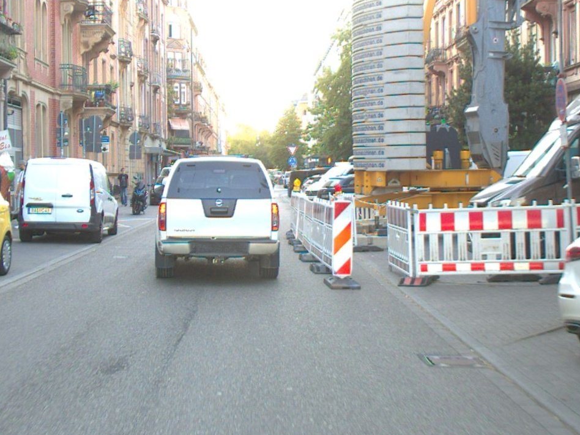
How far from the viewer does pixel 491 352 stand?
8945 millimetres

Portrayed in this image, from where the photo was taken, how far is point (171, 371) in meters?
7.89

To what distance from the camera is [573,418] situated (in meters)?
6.60

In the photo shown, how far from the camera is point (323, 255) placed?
16.9 m

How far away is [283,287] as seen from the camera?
13.8 meters

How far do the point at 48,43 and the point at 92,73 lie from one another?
899cm

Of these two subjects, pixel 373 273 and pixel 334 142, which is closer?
pixel 373 273

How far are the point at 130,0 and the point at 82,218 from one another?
37351 mm

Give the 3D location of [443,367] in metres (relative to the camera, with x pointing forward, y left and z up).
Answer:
(8.36, -1.28, -1.19)

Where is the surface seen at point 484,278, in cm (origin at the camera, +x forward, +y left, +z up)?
(1457, -285, -84)

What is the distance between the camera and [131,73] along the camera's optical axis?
61042 mm

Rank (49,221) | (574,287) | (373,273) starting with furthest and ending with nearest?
(49,221) > (373,273) > (574,287)

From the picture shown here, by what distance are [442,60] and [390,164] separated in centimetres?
4237

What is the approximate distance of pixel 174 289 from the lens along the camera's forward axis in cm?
1340

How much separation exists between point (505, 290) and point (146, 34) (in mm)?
59329

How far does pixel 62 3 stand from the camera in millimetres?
37973

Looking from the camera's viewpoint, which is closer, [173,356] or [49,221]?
[173,356]

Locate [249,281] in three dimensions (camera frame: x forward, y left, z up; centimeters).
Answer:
(1463, 59, -89)

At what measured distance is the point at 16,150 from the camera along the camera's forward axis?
32.3 meters

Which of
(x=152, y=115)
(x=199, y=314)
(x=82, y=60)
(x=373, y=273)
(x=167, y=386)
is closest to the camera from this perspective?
(x=167, y=386)

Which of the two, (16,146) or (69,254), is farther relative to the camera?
(16,146)

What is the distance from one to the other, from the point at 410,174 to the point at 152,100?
50156mm

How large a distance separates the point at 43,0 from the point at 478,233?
2357 centimetres
